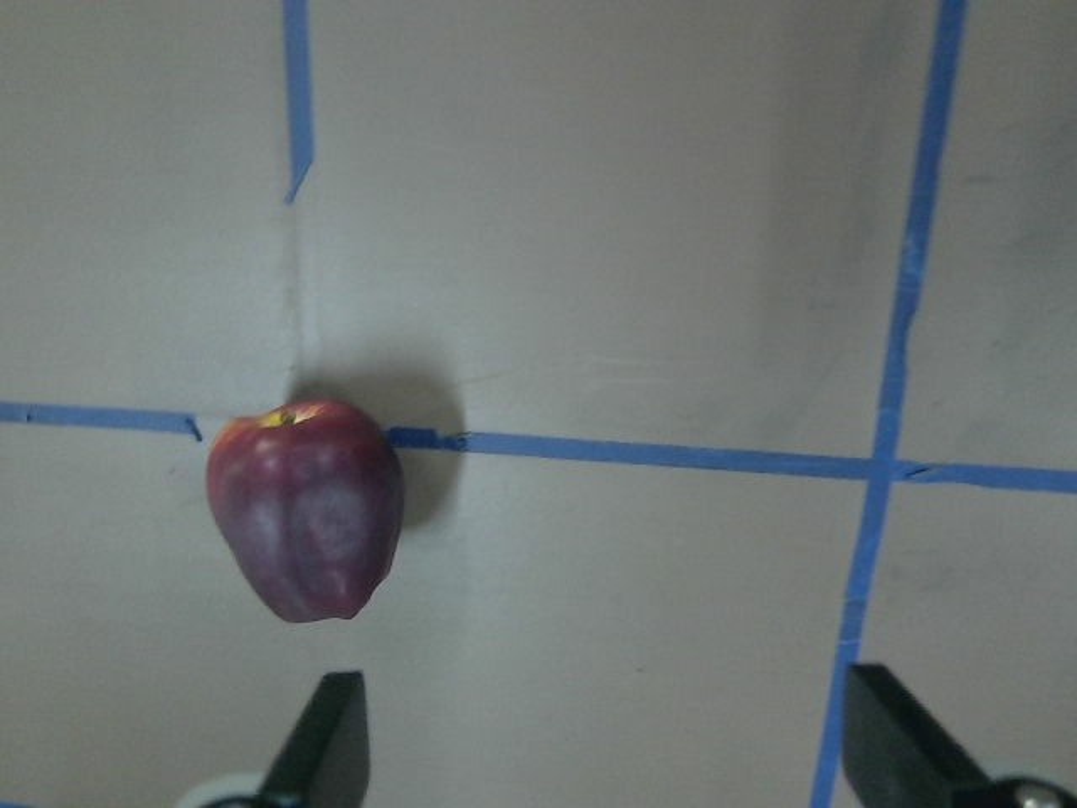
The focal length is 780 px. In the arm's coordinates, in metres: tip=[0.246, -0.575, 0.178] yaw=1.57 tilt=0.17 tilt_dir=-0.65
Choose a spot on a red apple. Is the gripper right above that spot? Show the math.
Red apple: pixel (305, 480)
Spot straight below the gripper: (614, 445)
Gap right in the picture: about -0.114 m
Gap up in the picture: about 0.001 m
Picture right, in the arm's axes = (cos(yaw), sin(yaw)) = (cos(1.57), sin(1.57)) = (0.001, 1.000)
Picture up, in the arm's axes = (-sin(yaw), cos(yaw)) = (-1.000, 0.001)
Move = gap right * picture right + gap up * picture up = -0.114 * (0.001, 1.000) + 0.001 * (-1.000, 0.001) = (-0.001, -0.114) m
New position = tip + move = (0.246, -0.575) + (-0.001, -0.114) = (0.245, -0.689) m
Length of the move = sqrt((-0.001)^2 + (-0.114)^2) = 0.114 m
Lined up (within 0.02 m)? 0.114 >= 0.02, so no
